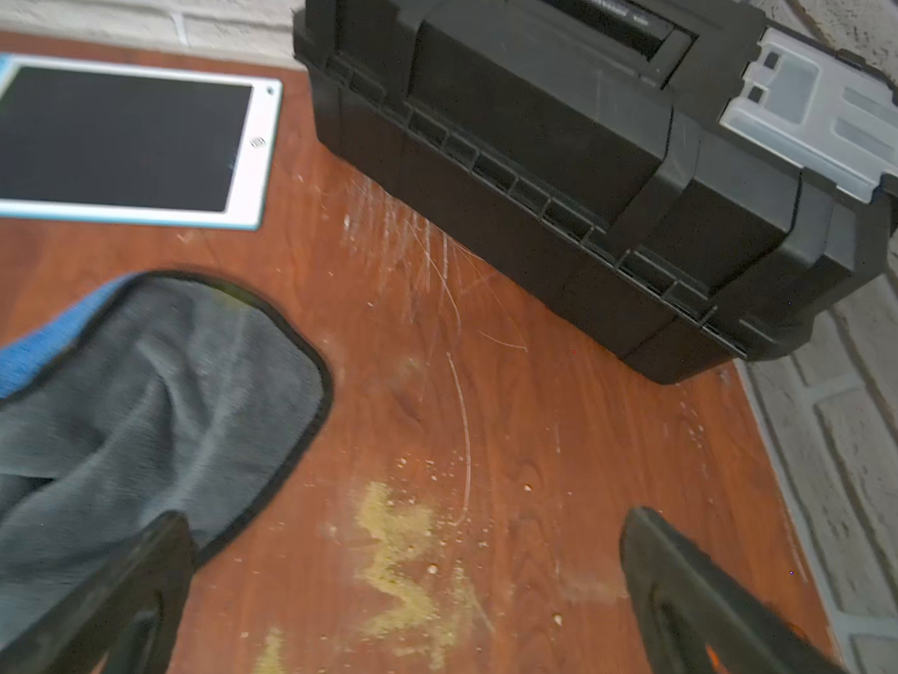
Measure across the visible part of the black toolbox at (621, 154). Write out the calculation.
Real size ≈ 35.9 cm
Opposite edges: (306, 3), (874, 275)
Size in pixels = sqrt((874 - 306)^2 + (275 - 3)^2) = 630 px
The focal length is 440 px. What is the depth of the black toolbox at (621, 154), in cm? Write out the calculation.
Depth = focal length * real size / size in pixels = 440 * 35.9 / 630 = 25.1 cm
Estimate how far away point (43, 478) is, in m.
0.244
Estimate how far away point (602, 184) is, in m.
0.258
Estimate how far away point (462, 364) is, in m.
0.338
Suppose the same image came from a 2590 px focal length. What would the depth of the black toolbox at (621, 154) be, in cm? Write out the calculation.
Depth = focal length * real size / size in pixels = 2590 * 35.9 / 630 = 147.6 cm
